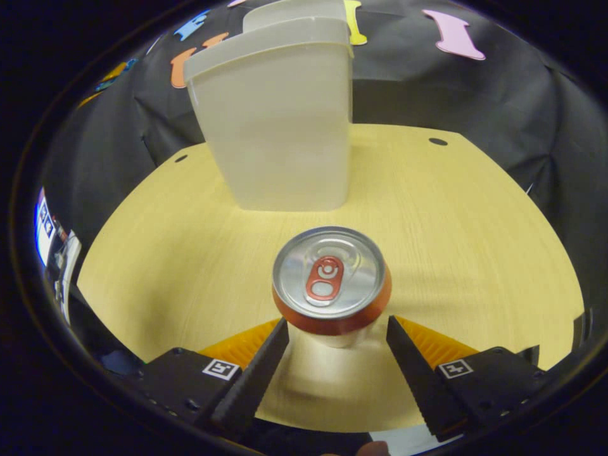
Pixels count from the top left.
- Checking: how far is point (458, 256) from my camera right now?
- Around 184 mm.
- How far is point (220, 367) away from point (327, 307)?
- Looks like 60 mm.
- between point (401, 254) and point (220, 367) which is further from camera
- That's point (401, 254).
